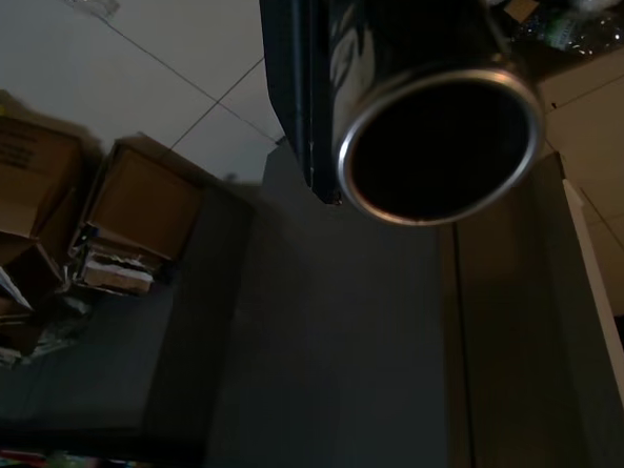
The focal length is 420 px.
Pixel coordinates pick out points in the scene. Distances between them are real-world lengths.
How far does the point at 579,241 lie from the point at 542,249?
0.293ft

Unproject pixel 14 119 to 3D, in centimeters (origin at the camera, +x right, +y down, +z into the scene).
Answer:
(-74.4, -28.7, 103.3)

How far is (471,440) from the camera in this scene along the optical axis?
503 millimetres

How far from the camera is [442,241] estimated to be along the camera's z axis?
610 millimetres

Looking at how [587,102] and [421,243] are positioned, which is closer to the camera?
[421,243]

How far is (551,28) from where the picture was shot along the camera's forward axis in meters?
0.67

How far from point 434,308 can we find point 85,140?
1022 millimetres

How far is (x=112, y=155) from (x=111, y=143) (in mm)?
60

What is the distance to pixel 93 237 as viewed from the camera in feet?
3.27

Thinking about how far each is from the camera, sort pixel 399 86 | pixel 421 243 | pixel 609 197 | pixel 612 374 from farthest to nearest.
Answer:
pixel 609 197 > pixel 612 374 > pixel 421 243 > pixel 399 86

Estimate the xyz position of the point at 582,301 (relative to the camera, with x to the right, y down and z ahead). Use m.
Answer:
(0.576, 0.143, 0.879)

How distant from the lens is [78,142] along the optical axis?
1092 millimetres

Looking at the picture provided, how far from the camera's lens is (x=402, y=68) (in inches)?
2.52

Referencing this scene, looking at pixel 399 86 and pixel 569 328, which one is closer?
pixel 399 86

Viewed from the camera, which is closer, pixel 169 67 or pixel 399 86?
pixel 399 86

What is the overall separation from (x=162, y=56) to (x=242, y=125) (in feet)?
0.76

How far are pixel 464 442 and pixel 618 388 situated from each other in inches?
21.87

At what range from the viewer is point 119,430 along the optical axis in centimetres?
91.4

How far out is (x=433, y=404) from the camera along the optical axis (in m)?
0.50

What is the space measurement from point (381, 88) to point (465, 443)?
0.54 metres

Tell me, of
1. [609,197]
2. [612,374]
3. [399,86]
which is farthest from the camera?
[609,197]

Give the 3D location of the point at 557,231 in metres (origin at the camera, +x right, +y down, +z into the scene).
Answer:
(0.551, -0.005, 0.932)

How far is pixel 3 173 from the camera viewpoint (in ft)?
3.14
